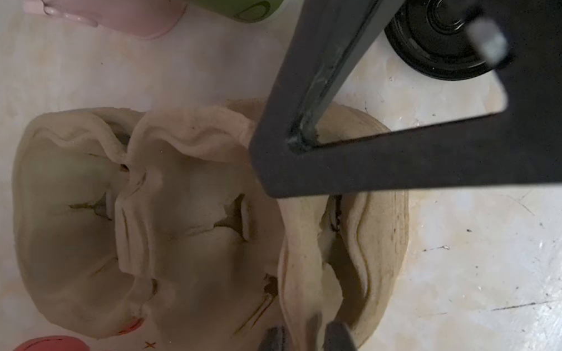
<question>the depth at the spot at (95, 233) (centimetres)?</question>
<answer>Around 22.5 cm</answer>
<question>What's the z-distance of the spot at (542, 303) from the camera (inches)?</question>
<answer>Around 9.4 in</answer>
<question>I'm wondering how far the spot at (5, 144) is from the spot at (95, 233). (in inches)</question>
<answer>Around 10.7 in</answer>
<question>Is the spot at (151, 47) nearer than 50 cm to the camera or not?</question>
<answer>Yes</answer>
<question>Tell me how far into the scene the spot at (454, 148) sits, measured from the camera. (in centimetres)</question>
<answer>Around 6.2 cm</answer>
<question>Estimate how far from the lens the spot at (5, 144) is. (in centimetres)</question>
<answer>Around 41.3 cm</answer>
